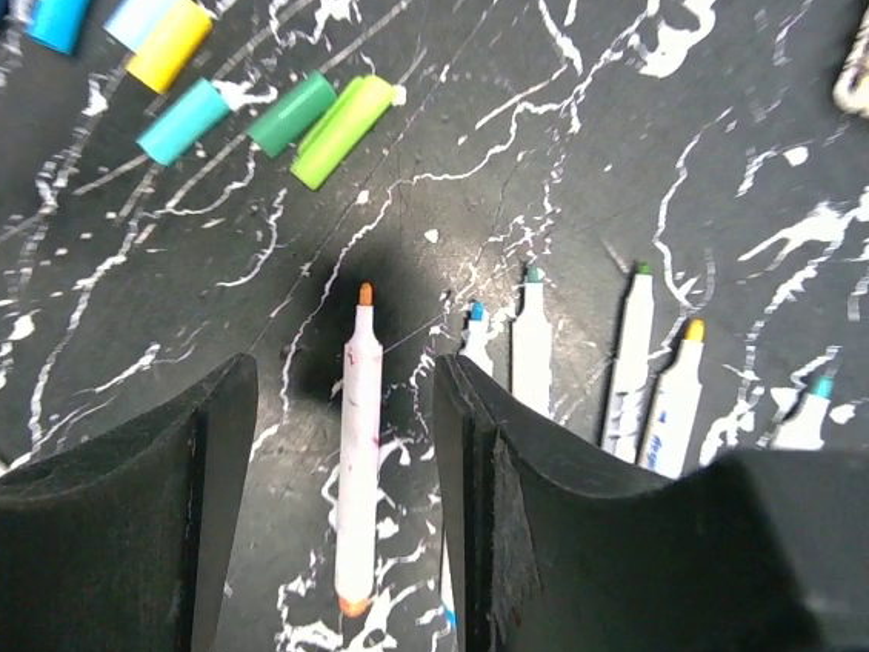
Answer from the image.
[INFO] forward fingertip travel left to the green cap at (306, 102): 9.0 cm.
[INFO] the green cap at (306, 102) offset left or right of the gripper: 1.3 cm left.
